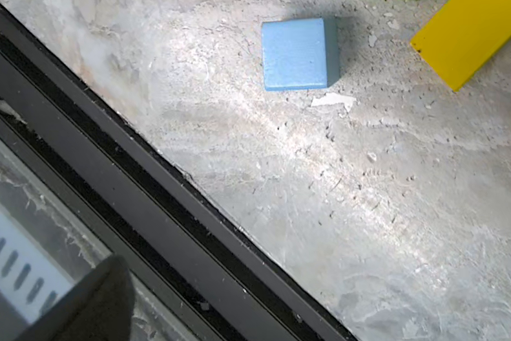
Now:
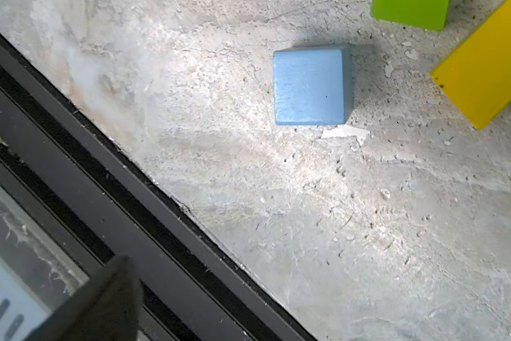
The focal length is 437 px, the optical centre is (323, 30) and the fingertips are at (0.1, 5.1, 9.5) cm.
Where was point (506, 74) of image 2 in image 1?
[480, 39]
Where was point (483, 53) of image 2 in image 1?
[458, 20]
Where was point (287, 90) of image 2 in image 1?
[274, 57]
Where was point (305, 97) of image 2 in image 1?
[290, 64]
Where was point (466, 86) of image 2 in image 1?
[443, 52]
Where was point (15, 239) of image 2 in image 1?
[34, 208]
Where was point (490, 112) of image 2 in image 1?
[464, 75]
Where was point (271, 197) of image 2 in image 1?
[266, 163]
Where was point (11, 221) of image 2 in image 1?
[31, 191]
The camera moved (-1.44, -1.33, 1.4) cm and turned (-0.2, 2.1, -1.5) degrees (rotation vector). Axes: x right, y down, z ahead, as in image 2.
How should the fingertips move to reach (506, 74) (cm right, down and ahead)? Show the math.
Match in image 1: (480, 39)
Lens distortion: small
With the camera's turn undone = (480, 39) rotated by (0.2, -2.1, 1.5) degrees = (462, 41)
Parallax in x = 462 - 506 = -44 px
Pixels from centre = 462 - 323 = 139 px
Depth = (focal length * move right - pixels from centre * move ahead) / parallax = (437 * (-1.44) - 139 * 1.4) / (-44) = (-629.28 - 194.6) / (-44) = -823.88 / (-44) = 18.7 cm
Right of the camera = (x - centre x) * depth / focal length = (506 - 323) * 18.7 / 437 = 7.8 cm
Down from the camera = (y - centre y) * depth / focal length = (74 - 30) * 18.7 / 437 = 1.9 cm
From the fingertips = (right, down, depth) - fingertips = (7.8, 1.9, 18.7) - (0.1, 5.1, 9.5) = (7.7, -3.2, 9.2) cm
Between the fingers? no
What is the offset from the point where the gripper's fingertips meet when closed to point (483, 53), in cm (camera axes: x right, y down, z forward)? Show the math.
Match in image 1: (458, 20)
Lens distortion: small
With the camera's turn undone = (458, 20) rotated by (0.2, -2.1, 1.5) degrees = (441, 22)
Parallax in x = 441 - 483 = -42 px
Pixels from centre = 441 - 323 = 118 px
Depth = (focal length * move right - pixels from centre * move ahead) / parallax = (437 * (-1.44) - 118 * 1.4) / (-42) = (-629.28 - 165.2) / (-42) = -794.48 / (-42) = 18.9 cm
Right of the camera = (x - centre x) * depth / focal length = (483 - 323) * 18.9 / 437 = 6.9 cm
Down from the camera = (y - centre y) * depth / focal length = (53 - 30) * 18.9 / 437 = 1.0 cm
From the fingertips = (right, down, depth) - fingertips = (6.9, 1.0, 18.9) - (0.1, 5.1, 9.5) = (6.8, -4.1, 9.4) cm
Between the fingers? no
